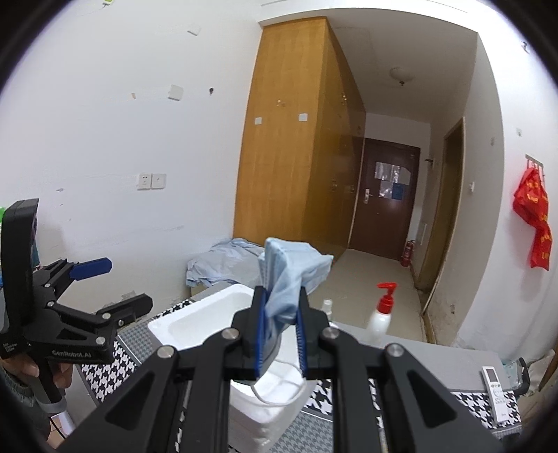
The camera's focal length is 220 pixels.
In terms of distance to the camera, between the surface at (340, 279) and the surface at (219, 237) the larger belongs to the surface at (340, 279).
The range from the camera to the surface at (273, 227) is 155 centimetres.
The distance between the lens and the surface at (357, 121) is 254 centimetres.
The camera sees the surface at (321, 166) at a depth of 152 centimetres.
